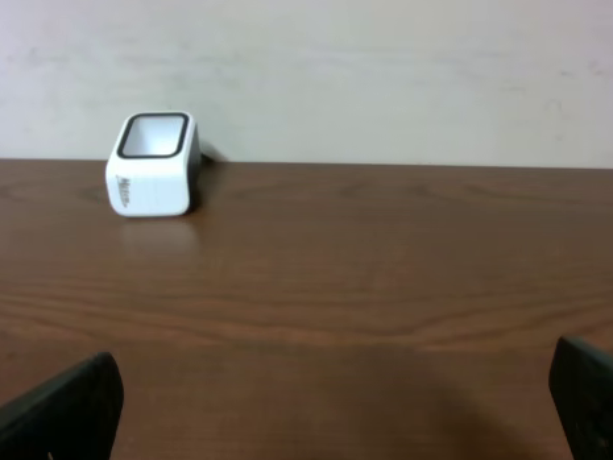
<question>Looking at this photo, would you say the spot at (154, 302) is nearer to the camera than the spot at (13, 172)?
(a) Yes (b) No</question>
<answer>a</answer>
<question>Depth to the spot at (112, 431), please.
(a) 4.5 cm (b) 9.1 cm (c) 18.4 cm</question>
<answer>b</answer>
<question>Which one is closer to the lens, the spot at (571, 430) or the spot at (553, 181), in this image?
(a) the spot at (553, 181) (b) the spot at (571, 430)</question>
<answer>b</answer>
<question>Can you tell me whether the spot at (24, 82) or the spot at (132, 218) is closer to the camera?
(a) the spot at (132, 218) (b) the spot at (24, 82)</question>
<answer>a</answer>
<question>How far are the spot at (112, 431) and the spot at (13, 172) from each other?
(a) 64.2 cm (b) 116.7 cm</question>
<answer>a</answer>
